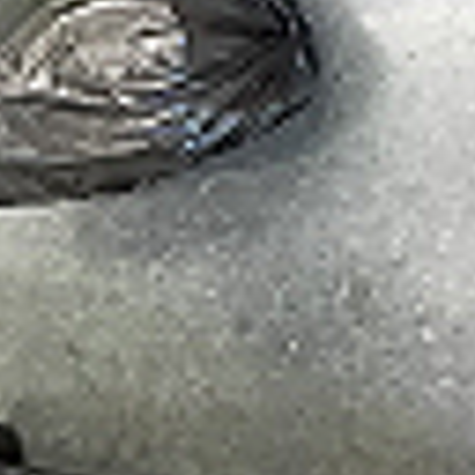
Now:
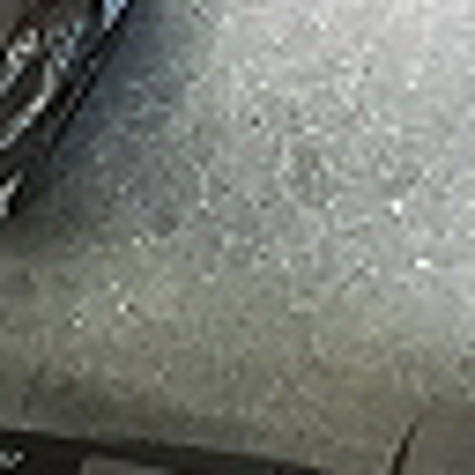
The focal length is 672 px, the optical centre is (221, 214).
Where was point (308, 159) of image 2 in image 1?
[361, 291]
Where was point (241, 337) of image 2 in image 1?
[296, 424]
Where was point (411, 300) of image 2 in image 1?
[435, 408]
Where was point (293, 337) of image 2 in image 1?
[339, 428]
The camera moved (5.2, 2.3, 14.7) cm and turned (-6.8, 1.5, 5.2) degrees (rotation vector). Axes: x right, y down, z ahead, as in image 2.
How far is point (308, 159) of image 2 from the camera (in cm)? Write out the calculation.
In image 1: (361, 291)
Lens distortion: small
With the camera's turn undone = (361, 291) rotated by (6.8, -1.5, -5.2) degrees = (345, 199)
Disparity in y = 199 - 159 = 40 px
Pixels from centre = 199 - 214 = -15 px
Depth = (focal length * move down - pixels from centre * move ahead) / disparity = (672 * 2.3 - (-15) * 14.7) / 40 = (1545.6 - (-220.5)) / 40 = 1766.1 / 40 = 44.2 cm
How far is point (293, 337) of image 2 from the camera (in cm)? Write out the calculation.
In image 1: (339, 428)
Lens distortion: small
With the camera's turn undone = (339, 428) rotated by (6.8, -1.5, -5.2) degrees = (333, 332)
Disparity in x = 333 - 293 = 40 px
Pixels from centre = 333 - 221 = 112 px
Depth = (focal length * move right - pixels from centre * move ahead) / disparity = (672 * 5.2 - 112 * 14.7) / 40 = (3494.4 - 1646.4) / 40 = 1848 / 40 = 46.2 cm
